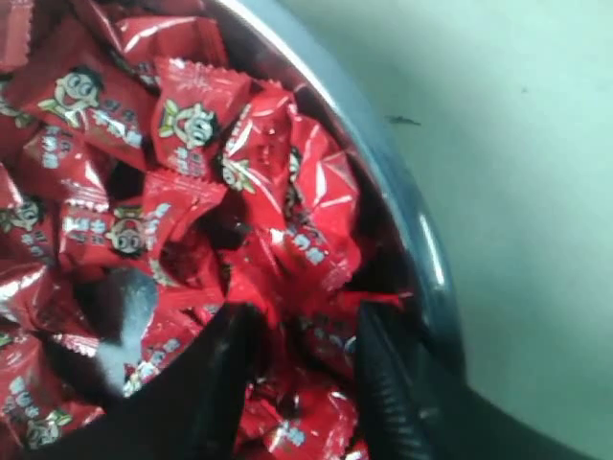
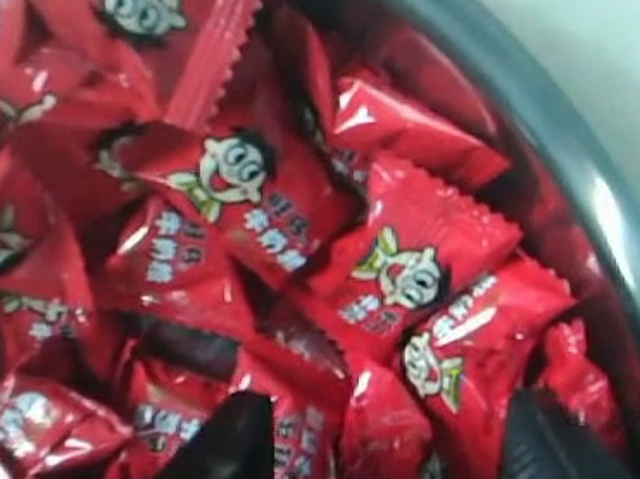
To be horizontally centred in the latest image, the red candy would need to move left.
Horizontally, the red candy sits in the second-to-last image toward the left.
